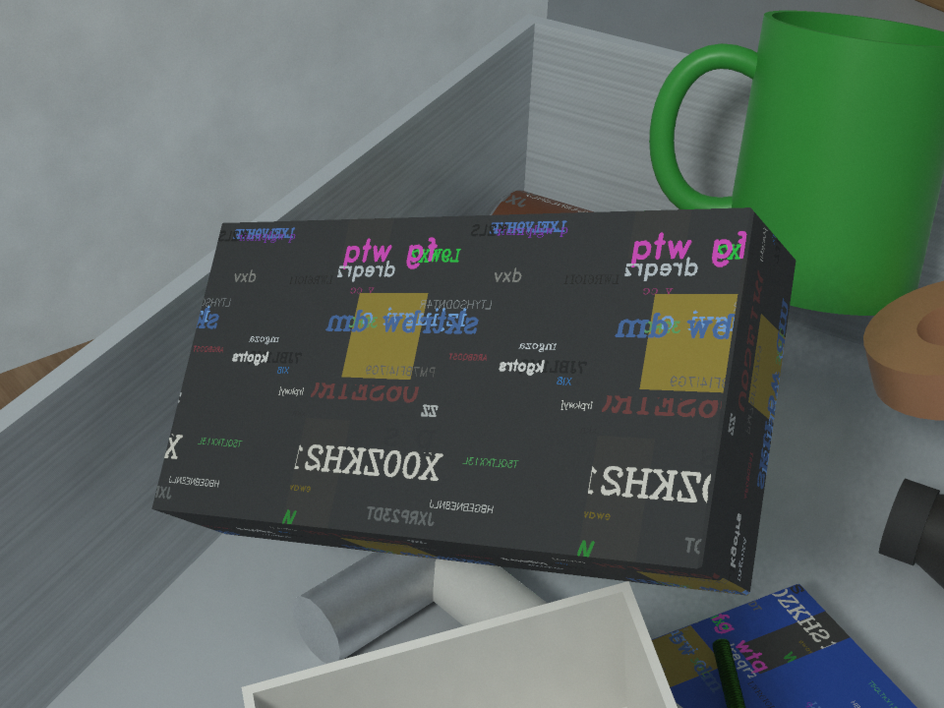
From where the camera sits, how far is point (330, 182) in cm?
55.5

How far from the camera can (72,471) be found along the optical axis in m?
0.466

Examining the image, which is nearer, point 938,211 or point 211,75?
point 938,211

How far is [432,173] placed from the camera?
0.631m

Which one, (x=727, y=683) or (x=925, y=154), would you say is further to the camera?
(x=925, y=154)

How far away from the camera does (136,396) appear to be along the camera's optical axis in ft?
1.589

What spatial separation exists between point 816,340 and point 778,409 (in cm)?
5.9

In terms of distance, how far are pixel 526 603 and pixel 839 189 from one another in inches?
7.55

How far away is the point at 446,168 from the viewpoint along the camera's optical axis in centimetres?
64.3

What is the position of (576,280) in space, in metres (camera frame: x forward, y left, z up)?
(0.386, -0.028, 0.019)

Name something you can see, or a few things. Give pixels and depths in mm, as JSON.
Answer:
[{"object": "box", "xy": [492, 390], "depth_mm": 389}, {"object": "mug", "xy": [829, 149], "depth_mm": 540}]

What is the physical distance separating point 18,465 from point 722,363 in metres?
0.216

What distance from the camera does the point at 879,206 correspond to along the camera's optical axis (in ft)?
1.788

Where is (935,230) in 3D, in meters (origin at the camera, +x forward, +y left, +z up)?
(0.635, -0.201, 0.053)

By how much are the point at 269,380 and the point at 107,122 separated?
1.417ft

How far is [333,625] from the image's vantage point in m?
0.498

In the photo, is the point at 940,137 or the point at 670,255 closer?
the point at 670,255

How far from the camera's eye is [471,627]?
1.262 feet
